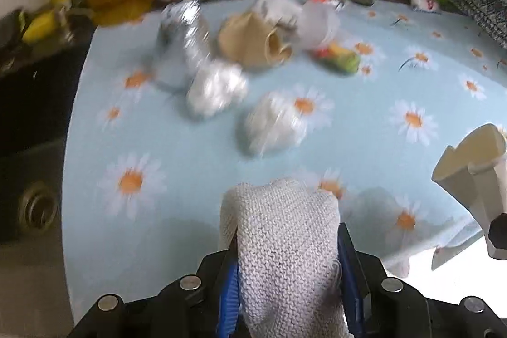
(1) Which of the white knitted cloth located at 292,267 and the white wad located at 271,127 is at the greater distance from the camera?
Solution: The white wad
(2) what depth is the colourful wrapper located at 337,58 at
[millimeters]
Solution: About 311 mm
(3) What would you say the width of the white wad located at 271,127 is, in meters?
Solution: About 0.049 m
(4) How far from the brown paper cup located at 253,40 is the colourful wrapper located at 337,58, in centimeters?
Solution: About 10.2 cm
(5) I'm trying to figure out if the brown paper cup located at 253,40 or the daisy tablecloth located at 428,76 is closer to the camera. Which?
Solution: The brown paper cup
